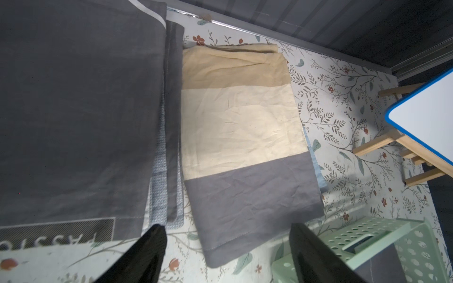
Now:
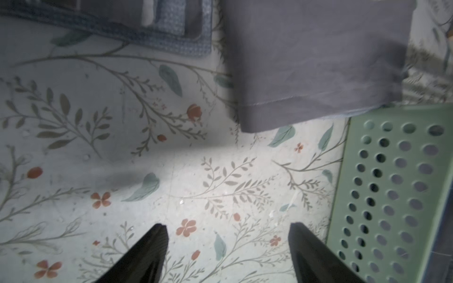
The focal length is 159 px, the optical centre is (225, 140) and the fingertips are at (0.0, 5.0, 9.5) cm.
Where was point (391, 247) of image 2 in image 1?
out of view
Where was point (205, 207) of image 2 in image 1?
out of view
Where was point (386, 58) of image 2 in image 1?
[303, 186]
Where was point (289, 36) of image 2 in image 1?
[227, 202]
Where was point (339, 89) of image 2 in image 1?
[271, 220]
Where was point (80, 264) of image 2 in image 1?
out of view
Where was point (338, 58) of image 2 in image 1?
[267, 198]
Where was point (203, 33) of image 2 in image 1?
[178, 214]
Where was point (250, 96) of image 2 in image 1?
[207, 244]
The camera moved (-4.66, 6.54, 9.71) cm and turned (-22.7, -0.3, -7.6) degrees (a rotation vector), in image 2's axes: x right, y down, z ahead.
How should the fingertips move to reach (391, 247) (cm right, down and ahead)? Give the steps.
In image 1: out of view, so can't triangulate
Estimated depth ~ 14.8 cm
Right of the camera ~ 15.5 cm
Down from the camera ~ 9.4 cm
Offset = (right, down, depth) - fingertips = (15.5, 9.4, 14.8) - (0.0, 5.0, 9.5) = (15.5, 4.4, 5.3) cm
Between the fingers? no
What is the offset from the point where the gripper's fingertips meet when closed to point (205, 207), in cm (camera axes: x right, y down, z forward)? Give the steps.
In image 1: out of view, so can't triangulate
Estimated depth ~ 14.1 cm
Right of the camera ~ -1.9 cm
Down from the camera ~ 5.5 cm
Offset = (right, down, depth) - fingertips = (-1.9, 5.5, 14.1) - (0.0, 5.0, 9.5) = (-1.9, 0.5, 4.6) cm
Between the fingers? no
